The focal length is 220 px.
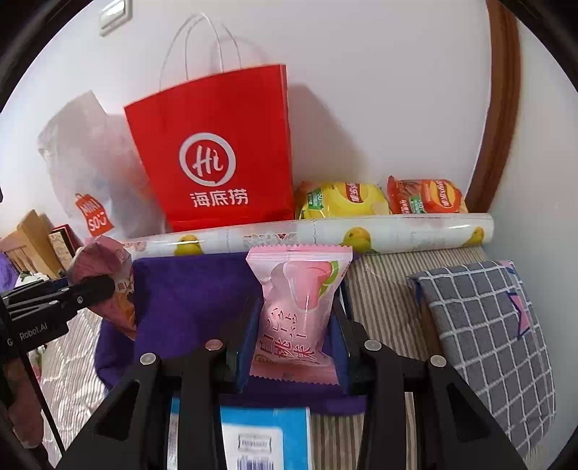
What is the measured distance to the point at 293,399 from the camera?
18.8cm

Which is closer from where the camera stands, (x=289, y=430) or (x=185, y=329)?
(x=289, y=430)

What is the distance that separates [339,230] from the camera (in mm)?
304

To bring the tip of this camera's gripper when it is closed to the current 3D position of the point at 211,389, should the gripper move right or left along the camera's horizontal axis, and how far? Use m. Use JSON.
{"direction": "left", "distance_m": 0.026}

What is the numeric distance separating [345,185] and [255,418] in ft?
1.218

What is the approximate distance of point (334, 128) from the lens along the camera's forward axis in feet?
1.204

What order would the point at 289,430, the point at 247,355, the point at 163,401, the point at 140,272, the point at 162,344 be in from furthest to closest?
the point at 140,272
the point at 162,344
the point at 289,430
the point at 247,355
the point at 163,401

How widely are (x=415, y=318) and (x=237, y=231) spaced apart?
0.910 ft

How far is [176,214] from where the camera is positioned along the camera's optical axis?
343 millimetres

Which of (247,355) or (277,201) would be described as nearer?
(247,355)

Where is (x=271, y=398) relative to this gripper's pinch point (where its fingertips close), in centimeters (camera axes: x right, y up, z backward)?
(-2.5, -12.5, -6.4)

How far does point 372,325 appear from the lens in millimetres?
261

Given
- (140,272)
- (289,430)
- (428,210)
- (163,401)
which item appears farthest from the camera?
(428,210)

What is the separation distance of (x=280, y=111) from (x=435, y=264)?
0.333m

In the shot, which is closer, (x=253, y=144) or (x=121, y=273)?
(x=121, y=273)

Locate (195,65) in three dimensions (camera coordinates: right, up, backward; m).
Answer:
(-0.171, 0.313, -0.263)

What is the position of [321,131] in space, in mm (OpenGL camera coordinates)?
(51, 211, -370)

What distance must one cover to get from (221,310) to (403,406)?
27.4 cm

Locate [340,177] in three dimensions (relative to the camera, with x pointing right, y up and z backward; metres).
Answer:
(0.096, 0.140, -0.436)

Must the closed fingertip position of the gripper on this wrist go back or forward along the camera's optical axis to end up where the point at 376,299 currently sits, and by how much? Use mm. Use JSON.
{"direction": "forward", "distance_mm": 160}

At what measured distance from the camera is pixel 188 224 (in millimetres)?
356

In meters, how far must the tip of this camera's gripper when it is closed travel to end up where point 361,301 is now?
0.188

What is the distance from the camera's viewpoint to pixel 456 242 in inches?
12.27

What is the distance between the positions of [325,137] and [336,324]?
1.225 feet

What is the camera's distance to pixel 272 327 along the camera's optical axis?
0.347 ft

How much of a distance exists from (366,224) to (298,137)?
0.683 feet

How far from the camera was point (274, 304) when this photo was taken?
10.7 cm
